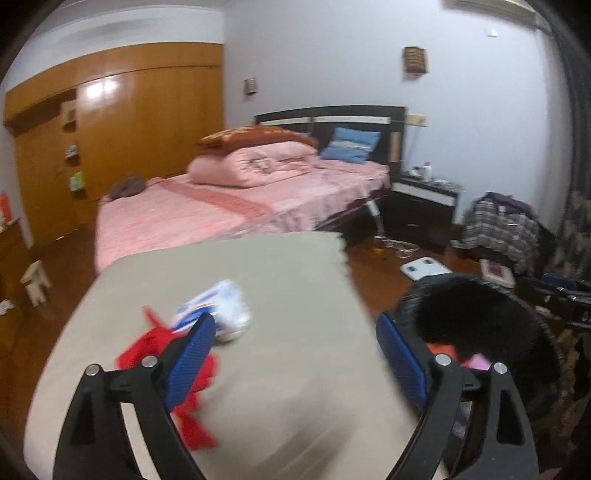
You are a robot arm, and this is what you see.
(1) What's the depth to the beige table at [281, 281]? Round it.
Solution: Approximately 0.4 m.
(2) Which object has the greater depth, the wooden wardrobe at [121, 140] or pixel [205, 266]?
Solution: Probably the wooden wardrobe at [121, 140].
(3) camera to pixel [399, 227] distance pls
Round it.
Solution: Roughly 1.5 m.
(4) Which one is deeper in the image, pixel [287, 157] or pixel [111, 175]?
Solution: Looks like pixel [111, 175].
